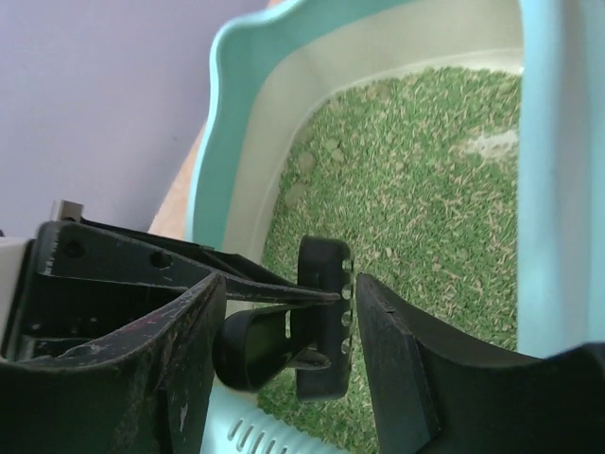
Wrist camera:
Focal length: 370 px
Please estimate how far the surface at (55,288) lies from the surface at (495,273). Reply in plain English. Going straight from the surface at (55,288) to the surface at (495,273) covers 12.0 in.
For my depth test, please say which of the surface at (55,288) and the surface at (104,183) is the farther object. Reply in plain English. Comparing the surface at (104,183) and the surface at (55,288), the more distant object is the surface at (104,183).
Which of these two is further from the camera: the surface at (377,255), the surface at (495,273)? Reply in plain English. Of the surface at (377,255) and the surface at (495,273), the more distant from the viewpoint is the surface at (377,255).
